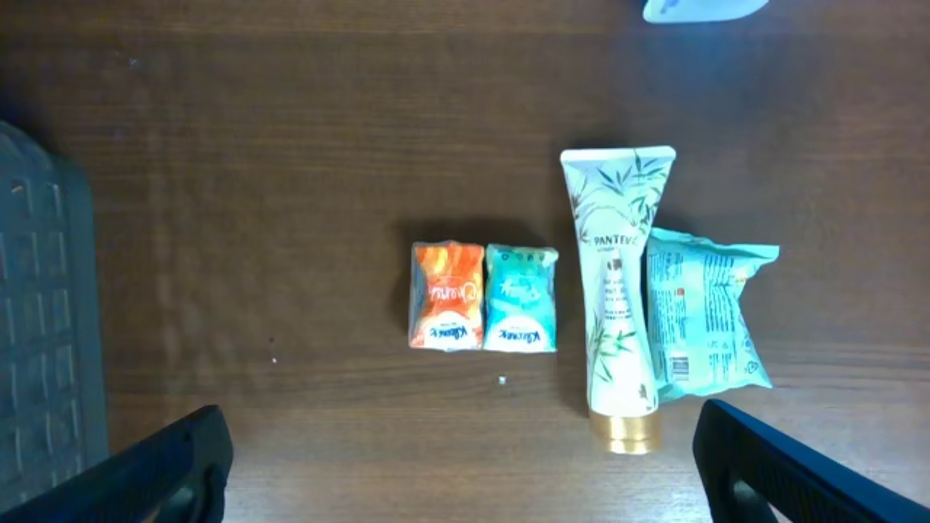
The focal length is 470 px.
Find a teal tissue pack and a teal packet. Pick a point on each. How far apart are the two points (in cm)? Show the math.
Teal tissue pack: at (522, 297), depth ≈ 32.5 cm
Teal packet: at (701, 315), depth ≈ 33.0 cm
Difference in the image plane ≈ 12.7 cm
Depth difference = 33.0 - 32.5 = 0.5 cm
Distance = √(difference in the image plane² + depth difference²) = √(12.7² + 0.5²) = 12.7 cm
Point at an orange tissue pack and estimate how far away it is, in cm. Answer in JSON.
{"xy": [448, 295], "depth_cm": 32.7}
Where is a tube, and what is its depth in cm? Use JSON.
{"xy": [621, 295], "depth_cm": 31.0}
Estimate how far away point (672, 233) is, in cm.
34.2
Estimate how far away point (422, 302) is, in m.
0.330
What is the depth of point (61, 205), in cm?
30.8
